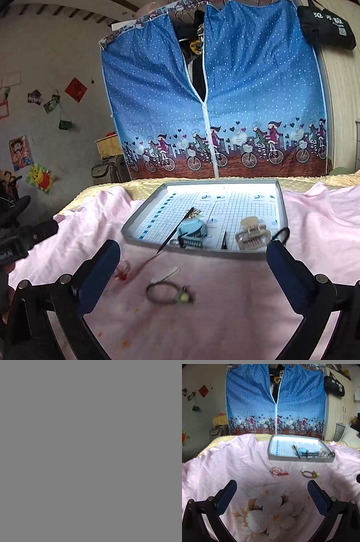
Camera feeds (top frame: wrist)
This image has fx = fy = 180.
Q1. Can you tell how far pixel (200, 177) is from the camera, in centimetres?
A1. 120.6 centimetres

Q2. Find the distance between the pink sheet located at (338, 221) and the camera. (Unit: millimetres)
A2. 223 millimetres

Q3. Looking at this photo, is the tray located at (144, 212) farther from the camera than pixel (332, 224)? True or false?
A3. true

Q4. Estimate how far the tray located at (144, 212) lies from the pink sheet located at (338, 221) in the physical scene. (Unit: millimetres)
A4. 468 millimetres

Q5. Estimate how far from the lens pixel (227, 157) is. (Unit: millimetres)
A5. 1069 millimetres

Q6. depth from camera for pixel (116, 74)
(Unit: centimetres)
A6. 115.4 centimetres

